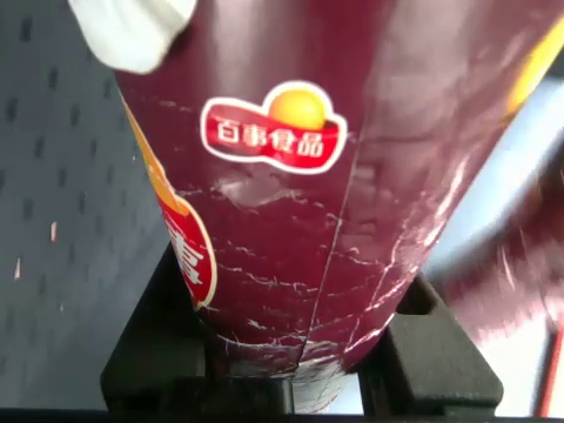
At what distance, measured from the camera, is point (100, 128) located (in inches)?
8.12

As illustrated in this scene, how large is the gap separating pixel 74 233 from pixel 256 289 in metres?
0.206

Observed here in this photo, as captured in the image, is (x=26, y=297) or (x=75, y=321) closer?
(x=26, y=297)

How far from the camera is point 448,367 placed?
67 millimetres

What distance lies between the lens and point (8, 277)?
0.629 ft

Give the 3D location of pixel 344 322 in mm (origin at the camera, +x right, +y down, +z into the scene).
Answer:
(10, 18, 62)

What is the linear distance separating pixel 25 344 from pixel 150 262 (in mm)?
109

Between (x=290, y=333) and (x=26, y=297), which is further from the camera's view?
(x=26, y=297)

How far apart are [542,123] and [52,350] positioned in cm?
49.1

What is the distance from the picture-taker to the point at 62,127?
184 mm

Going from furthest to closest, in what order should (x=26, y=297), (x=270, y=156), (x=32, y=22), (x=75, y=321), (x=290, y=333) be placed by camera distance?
1. (x=75, y=321)
2. (x=26, y=297)
3. (x=32, y=22)
4. (x=290, y=333)
5. (x=270, y=156)

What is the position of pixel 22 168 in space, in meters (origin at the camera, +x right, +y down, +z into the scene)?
(-0.125, -0.021, 0.174)

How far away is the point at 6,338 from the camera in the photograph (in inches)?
8.13

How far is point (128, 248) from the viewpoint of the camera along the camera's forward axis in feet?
0.905

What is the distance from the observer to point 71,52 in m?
0.171

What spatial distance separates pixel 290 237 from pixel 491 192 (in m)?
0.370

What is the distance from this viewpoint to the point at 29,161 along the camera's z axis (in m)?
0.175

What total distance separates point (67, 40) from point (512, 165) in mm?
386

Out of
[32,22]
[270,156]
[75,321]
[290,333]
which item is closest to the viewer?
[270,156]

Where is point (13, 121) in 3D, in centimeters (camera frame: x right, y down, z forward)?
(-11.9, -4.0, 16.0)

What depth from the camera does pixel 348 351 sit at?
0.229 ft

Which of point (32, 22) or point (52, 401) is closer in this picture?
point (32, 22)

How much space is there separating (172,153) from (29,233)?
19.4 cm
